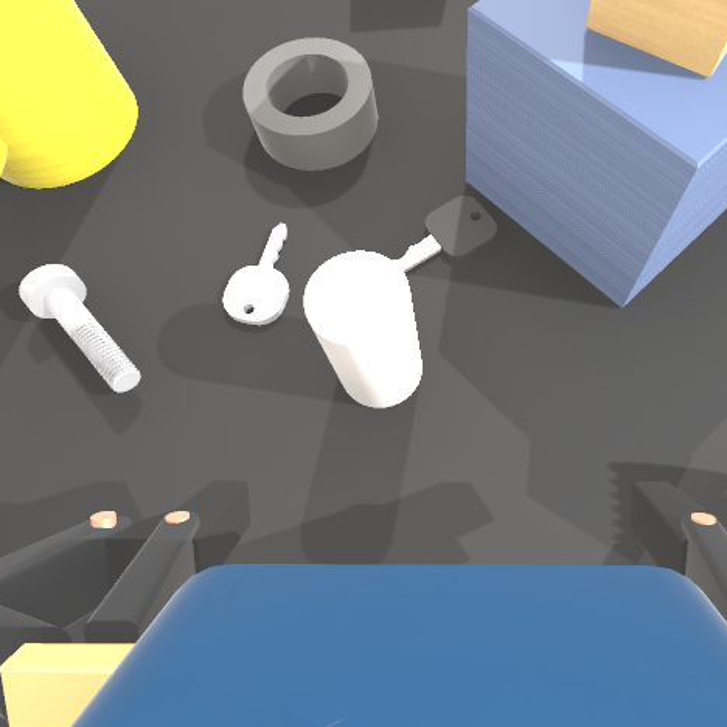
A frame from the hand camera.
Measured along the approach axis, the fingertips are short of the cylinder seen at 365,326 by 13 millimetres.
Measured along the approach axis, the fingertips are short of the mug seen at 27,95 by 78 millimetres.
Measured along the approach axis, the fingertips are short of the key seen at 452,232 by 87 millimetres.
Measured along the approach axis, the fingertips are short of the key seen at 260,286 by 77 millimetres.
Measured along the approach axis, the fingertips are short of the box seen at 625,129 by 21 millimetres.
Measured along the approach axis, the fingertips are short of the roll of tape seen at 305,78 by 123 millimetres.
